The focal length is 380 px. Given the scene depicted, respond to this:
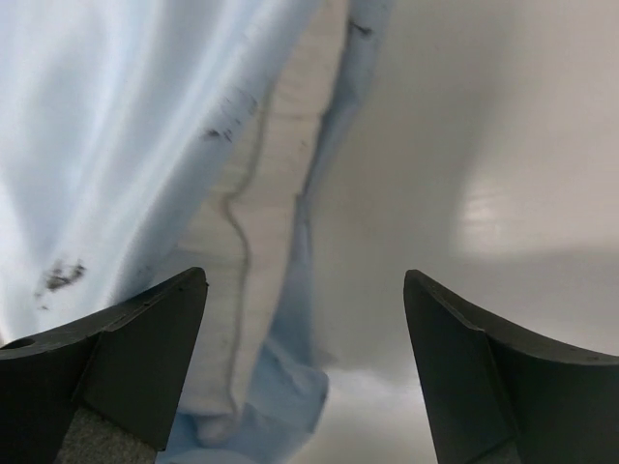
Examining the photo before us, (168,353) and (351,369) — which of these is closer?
(168,353)

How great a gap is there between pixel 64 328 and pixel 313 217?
0.735ft

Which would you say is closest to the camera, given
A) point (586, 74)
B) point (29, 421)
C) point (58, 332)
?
point (29, 421)

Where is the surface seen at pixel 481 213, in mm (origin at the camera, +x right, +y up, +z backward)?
(99, 10, -231)

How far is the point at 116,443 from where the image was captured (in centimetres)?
8.6

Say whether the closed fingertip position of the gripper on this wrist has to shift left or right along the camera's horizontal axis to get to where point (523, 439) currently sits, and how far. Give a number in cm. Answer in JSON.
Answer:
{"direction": "right", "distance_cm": 4.2}

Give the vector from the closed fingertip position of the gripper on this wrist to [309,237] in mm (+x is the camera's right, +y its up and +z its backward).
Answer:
(-1, 13, -153)

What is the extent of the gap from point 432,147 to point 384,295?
10.6cm

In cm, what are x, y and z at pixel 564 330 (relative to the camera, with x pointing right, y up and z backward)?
(13.7, -5.6, -20.9)

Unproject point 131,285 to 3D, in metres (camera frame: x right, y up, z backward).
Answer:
(-0.062, -0.019, -0.125)

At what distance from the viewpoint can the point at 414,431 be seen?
0.852 ft

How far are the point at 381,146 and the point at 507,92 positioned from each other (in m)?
0.083

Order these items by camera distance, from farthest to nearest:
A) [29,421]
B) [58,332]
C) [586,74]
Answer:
[586,74] > [58,332] > [29,421]

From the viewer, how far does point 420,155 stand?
25.1cm

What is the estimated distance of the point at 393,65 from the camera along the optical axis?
0.848 feet

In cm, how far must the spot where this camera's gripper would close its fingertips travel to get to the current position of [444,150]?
14.4

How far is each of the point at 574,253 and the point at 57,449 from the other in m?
0.233

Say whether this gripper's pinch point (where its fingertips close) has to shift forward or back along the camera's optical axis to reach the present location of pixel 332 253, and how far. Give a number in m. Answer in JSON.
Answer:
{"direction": "forward", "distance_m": 0.142}

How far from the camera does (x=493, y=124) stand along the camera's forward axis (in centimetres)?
22.5

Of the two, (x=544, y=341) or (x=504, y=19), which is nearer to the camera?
(x=544, y=341)

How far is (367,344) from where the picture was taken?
0.278 metres

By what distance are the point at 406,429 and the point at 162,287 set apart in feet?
0.719

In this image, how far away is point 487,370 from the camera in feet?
0.247

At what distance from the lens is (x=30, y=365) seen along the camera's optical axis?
0.198 ft

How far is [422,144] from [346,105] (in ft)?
0.205

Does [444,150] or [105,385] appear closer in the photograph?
[105,385]

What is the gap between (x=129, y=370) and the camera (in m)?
0.090
